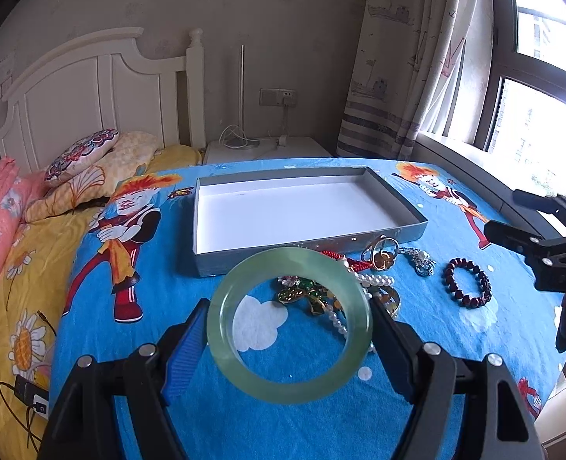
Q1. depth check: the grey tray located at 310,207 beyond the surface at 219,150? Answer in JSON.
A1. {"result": false}

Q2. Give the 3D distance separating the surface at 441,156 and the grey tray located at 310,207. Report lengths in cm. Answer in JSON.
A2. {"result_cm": 55.7}

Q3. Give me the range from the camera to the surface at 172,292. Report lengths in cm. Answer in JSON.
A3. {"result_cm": 21.5}

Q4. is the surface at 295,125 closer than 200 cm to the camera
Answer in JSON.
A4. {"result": true}

